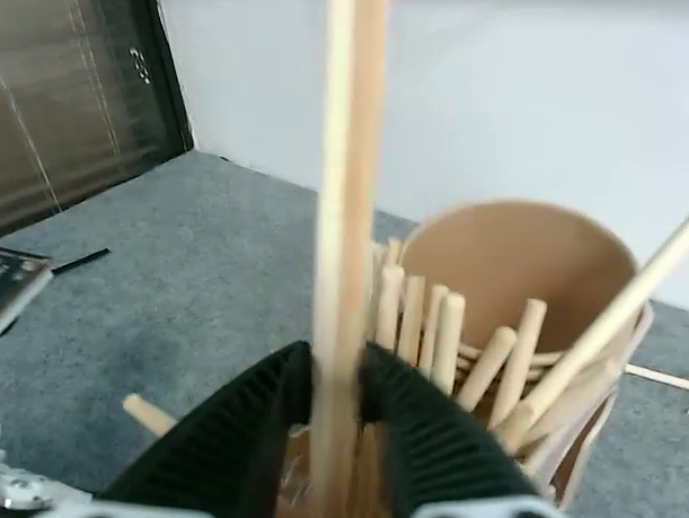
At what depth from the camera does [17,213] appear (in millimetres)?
550

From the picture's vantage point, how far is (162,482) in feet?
0.266

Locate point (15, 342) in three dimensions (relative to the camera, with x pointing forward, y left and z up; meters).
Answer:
(0.397, 0.253, -0.064)

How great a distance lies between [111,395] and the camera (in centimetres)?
35.2

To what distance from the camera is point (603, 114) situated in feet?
1.136

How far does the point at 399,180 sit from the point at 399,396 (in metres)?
0.399

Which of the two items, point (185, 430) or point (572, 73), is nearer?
point (185, 430)

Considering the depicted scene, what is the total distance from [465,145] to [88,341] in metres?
0.338

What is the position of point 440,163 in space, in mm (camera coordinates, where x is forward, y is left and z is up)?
(449, -85, 85)

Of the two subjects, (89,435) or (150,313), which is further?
(150,313)

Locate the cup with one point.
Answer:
(520, 260)

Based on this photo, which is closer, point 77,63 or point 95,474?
point 95,474

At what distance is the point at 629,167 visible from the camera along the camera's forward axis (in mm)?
352

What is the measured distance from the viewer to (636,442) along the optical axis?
302 mm

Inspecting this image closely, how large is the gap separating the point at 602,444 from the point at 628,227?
0.161m

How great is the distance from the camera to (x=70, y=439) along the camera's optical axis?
325 mm

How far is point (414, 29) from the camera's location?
0.404 m

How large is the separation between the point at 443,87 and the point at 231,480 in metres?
0.385
